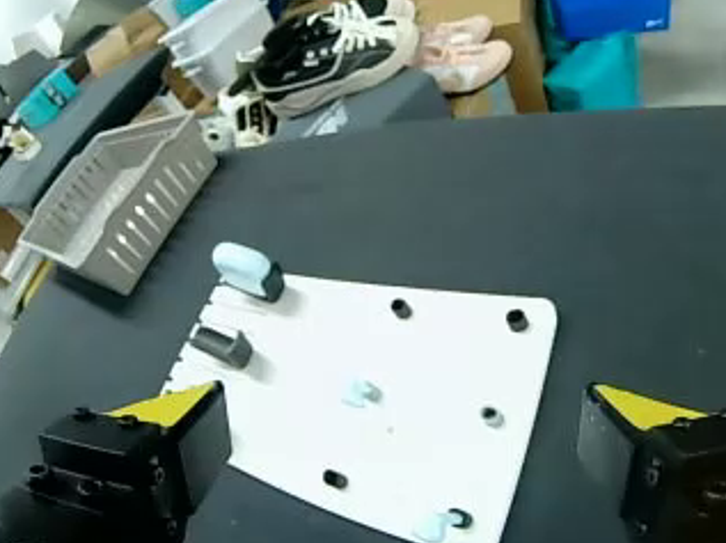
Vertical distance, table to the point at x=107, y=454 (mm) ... 221
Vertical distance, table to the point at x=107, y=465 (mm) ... 219
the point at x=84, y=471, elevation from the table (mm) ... 220
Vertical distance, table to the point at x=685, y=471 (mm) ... 181
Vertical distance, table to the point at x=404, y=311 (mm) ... 16
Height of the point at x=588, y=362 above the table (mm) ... 0
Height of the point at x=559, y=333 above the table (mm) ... 0
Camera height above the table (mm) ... 265
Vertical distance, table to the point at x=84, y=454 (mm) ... 222
